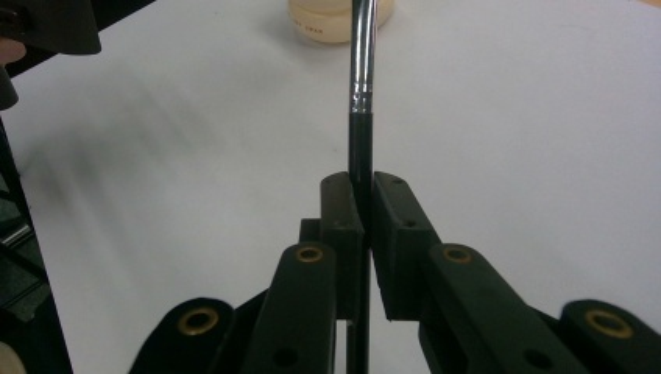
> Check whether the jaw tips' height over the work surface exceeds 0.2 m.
nope
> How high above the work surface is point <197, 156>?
about 0.000 m
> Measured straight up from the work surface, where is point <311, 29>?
about 0.020 m
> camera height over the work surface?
about 0.211 m
